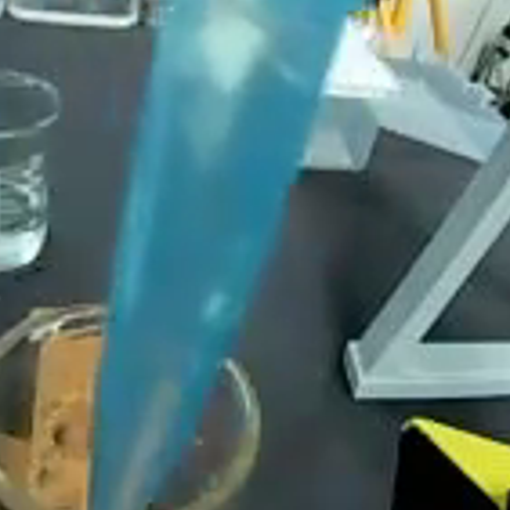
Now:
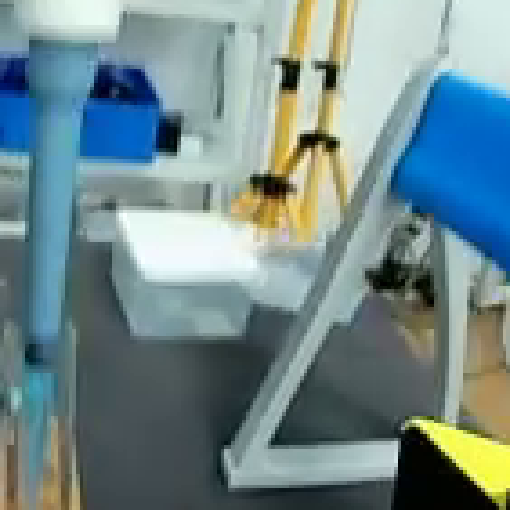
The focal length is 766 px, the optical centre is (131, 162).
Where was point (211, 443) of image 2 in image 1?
[333, 330]
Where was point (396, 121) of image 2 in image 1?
out of view
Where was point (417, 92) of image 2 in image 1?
out of view
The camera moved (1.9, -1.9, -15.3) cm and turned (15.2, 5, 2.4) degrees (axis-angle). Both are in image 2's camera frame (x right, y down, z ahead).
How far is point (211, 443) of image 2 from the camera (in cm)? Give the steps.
Same point in image 1: (333, 330)
Lens distortion: too large to triangulate
Estimated depth: about 49.2 cm
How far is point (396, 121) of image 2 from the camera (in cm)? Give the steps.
Same point in image 1: out of view, so can't triangulate
Estimated depth: about 40.1 cm
